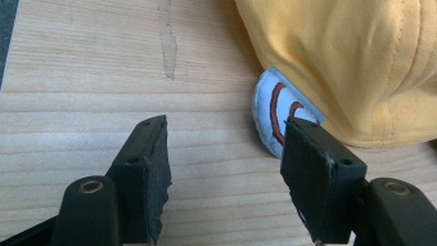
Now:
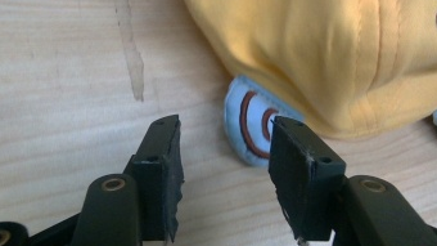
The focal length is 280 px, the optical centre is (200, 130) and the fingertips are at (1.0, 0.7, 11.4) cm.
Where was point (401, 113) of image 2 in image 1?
[414, 130]
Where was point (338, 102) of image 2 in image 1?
[367, 98]
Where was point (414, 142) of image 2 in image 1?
[421, 162]
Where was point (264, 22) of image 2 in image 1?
[305, 18]
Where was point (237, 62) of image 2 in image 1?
[272, 53]
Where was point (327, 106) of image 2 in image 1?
[355, 101]
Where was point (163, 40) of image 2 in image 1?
[199, 31]
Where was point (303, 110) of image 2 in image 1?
[326, 109]
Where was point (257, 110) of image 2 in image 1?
[286, 100]
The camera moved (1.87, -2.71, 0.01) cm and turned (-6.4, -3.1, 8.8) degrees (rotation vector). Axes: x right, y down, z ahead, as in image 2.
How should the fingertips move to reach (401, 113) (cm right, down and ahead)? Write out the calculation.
Same point in image 1: (414, 130)
Lens distortion: small
Without the rotation = (414, 130) rotated by (6.4, 3.1, -8.8) degrees = (437, 62)
Parallax in y = 62 - 113 = -51 px
Pixels from centre = 62 - 130 = -68 px
Depth = (focal length × move down - pixels from centre × move ahead) / parallax = (280 × (-2.71) - (-68) × 0.01) / (-51) = (-758.8 - (-0.68)) / (-51) = -758.12 / (-51) = 14.9 cm
Right of the camera = (x - centre x) × depth / focal length = (401 - 200) × 14.9 / 280 = 10.7 cm
Down from the camera = (y - centre y) × depth / focal length = (113 - 130) × 14.9 / 280 = -0.9 cm
Offset = (right, down, depth) - fingertips = (10.7, -0.9, 14.9) - (1.0, 0.7, 11.4) = (9.7, -1.6, 3.5) cm
Between the fingers? no
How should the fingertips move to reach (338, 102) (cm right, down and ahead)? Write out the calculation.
Same point in image 1: (367, 98)
Lens distortion: small
Without the rotation = (367, 98) rotated by (6.4, 3.1, -8.8) degrees = (383, 36)
Parallax in y = 36 - 102 = -66 px
Pixels from centre = 36 - 130 = -94 px
Depth = (focal length × move down - pixels from centre × move ahead) / parallax = (280 × (-2.71) - (-94) × 0.01) / (-66) = (-758.8 - (-0.94)) / (-66) = -757.86 / (-66) = 11.5 cm
Right of the camera = (x - centre x) × depth / focal length = (338 - 200) × 11.5 / 280 = 5.7 cm
Down from the camera = (y - centre y) × depth / focal length = (102 - 130) × 11.5 / 280 = -1.1 cm
Offset = (right, down, depth) - fingertips = (5.7, -1.1, 11.5) - (1.0, 0.7, 11.4) = (4.7, -1.8, 0.1) cm
Between the fingers? maybe
